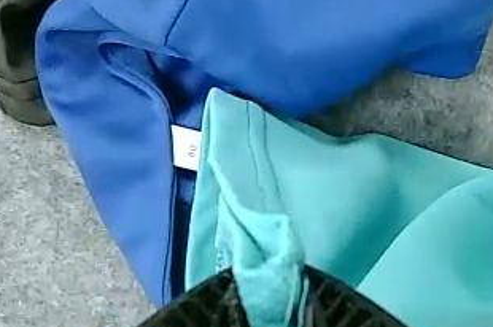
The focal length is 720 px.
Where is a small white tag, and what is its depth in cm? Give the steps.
Position in the image: (186, 142)
Edges: (186, 127), (186, 169)
Apparent span = 169 - 127 = 42 px
Real span ≈ 1.4 cm
Distance from the camera = focal length · real span / apparent span = 720 · 1.4 / 42 = 24.0 cm
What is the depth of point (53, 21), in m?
0.238
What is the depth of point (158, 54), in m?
0.257
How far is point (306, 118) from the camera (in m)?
0.264
